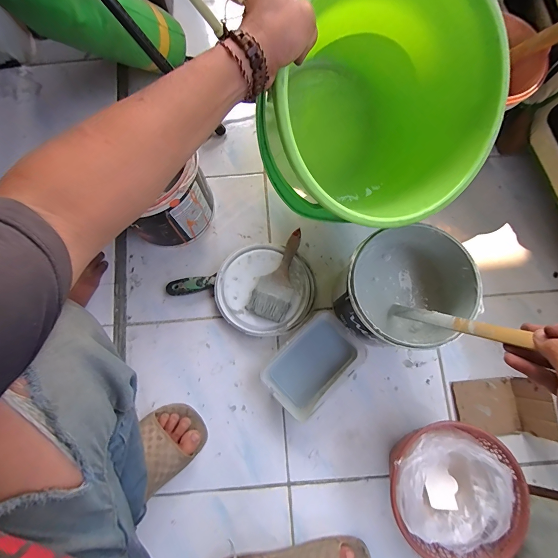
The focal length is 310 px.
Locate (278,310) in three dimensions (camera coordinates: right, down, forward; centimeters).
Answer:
(-0.1, 5.7, 56.6)

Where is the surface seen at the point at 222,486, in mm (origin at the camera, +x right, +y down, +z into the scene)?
(-100, 365, 550)

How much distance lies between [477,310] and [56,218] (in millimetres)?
479

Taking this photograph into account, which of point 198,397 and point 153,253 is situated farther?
point 153,253

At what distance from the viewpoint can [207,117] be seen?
27.6cm

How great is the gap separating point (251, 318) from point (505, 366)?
1.565 ft

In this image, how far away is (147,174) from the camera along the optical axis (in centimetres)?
25.5

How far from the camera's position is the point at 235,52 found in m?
0.259

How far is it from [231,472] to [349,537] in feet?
0.732

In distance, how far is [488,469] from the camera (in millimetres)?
462

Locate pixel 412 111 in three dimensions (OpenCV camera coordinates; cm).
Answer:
(21.2, -26.7, 49.6)

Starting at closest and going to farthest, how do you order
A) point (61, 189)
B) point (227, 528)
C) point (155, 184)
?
point (61, 189)
point (155, 184)
point (227, 528)

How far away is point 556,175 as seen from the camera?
0.567 m

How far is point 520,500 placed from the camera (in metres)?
0.455

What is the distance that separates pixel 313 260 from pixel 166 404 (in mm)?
390

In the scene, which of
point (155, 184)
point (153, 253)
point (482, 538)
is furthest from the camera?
point (153, 253)

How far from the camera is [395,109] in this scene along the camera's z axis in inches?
20.42

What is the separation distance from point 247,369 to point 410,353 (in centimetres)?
30.9

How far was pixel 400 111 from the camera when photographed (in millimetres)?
514

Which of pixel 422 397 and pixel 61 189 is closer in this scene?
pixel 61 189

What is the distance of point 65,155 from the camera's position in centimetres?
22.3

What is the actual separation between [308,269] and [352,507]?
1.403ft

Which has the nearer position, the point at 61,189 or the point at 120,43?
the point at 61,189
